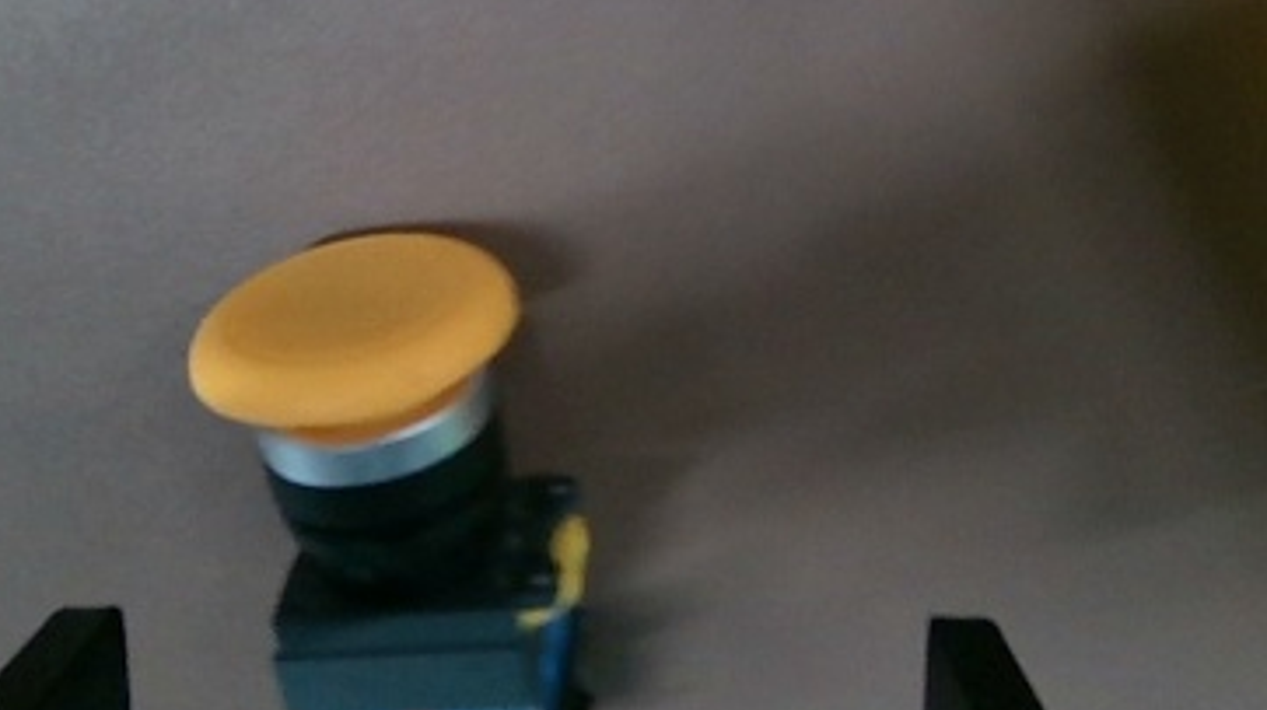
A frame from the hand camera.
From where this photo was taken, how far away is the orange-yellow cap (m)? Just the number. 0.160
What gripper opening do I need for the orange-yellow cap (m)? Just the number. 0.039
